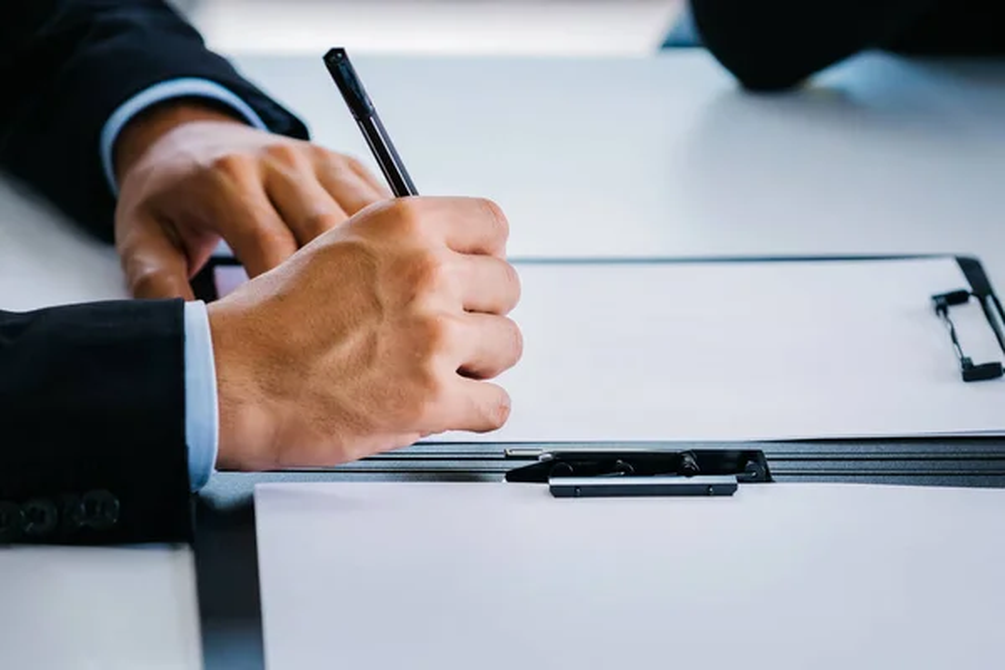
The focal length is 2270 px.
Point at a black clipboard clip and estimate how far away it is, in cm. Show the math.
Position in the image: (644, 473)
Opposite edges: (506, 476), (767, 469)
Apparent span = √((767 − 506)² + (476 − 469)²) = 261 px
Physical span ≈ 10.0 cm
Distance = focal length × physical span / apparent span = 2270 × 10.0 / 261 = 87.0 cm
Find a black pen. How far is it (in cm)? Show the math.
Position in the image: (369, 123)
Opposite edges: (330, 51), (407, 195)
Apparent span = √((407 − 330)² + (195 − 51)²) = 163 px
Physical span ≈ 6.5 cm
Distance = focal length × physical span / apparent span = 2270 × 6.5 / 163 = 90.5 cm
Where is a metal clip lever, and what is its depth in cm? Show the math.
Position in the image: (644, 486)
Opposite edges: (548, 488), (737, 484)
Apparent span = √((737 − 548)² + (488 − 484)²) = 189 px
Physical span ≈ 7.1 cm
Distance = focal length × physical span / apparent span = 2270 × 7.1 / 189 = 85.3 cm
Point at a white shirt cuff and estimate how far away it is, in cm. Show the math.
Position in the image: (200, 396)
Opposite edges: (196, 302), (201, 486)
Apparent span = √((201 − 196)² + (486 − 302)²) = 184 px
Physical span ≈ 6.8 cm
Distance = focal length × physical span / apparent span = 2270 × 6.8 / 184 = 83.9 cm
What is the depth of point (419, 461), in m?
0.885
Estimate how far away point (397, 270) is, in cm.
86.8
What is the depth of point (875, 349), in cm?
97.1
